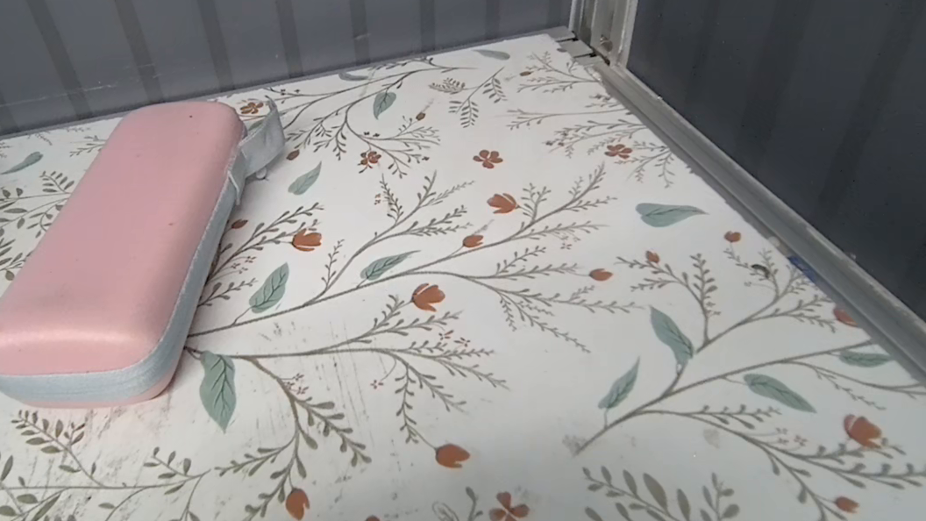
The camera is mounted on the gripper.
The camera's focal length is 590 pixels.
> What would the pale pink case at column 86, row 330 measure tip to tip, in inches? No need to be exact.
Roughly 7 in at its longest.
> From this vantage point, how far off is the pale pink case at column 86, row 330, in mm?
223 mm, roughly.
